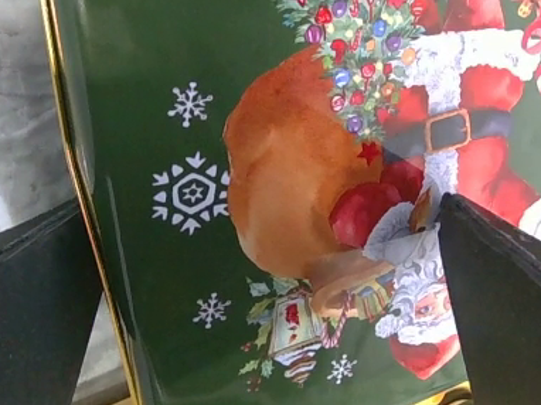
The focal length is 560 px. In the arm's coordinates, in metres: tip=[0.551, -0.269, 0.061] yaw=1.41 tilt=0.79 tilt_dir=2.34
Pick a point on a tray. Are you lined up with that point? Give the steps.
Tray: at (283, 70)
Spot straight below the gripper: (277, 202)
Offset right in the picture ≈ -0.006 m
Offset up in the picture ≈ 0.038 m
Picture right, in the arm's axes = (cos(yaw), sin(yaw)) = (cos(1.41), sin(1.41)) = (0.160, 0.987)
Picture up, in the arm's axes = (-sin(yaw), cos(yaw)) = (-0.987, 0.160)
Move = offset right * picture right + offset up * picture up = -0.006 * (0.160, 0.987) + 0.038 * (-0.987, 0.160) = (-0.038, 0.000) m
Target = tip + move = (0.551, -0.269) + (-0.038, 0.000) = (0.513, -0.269) m
Distance to move = sqrt((-0.038)^2 + 0.000^2) = 0.038 m
Lined up (within 0.02 m)? 0.038 >= 0.02, so no
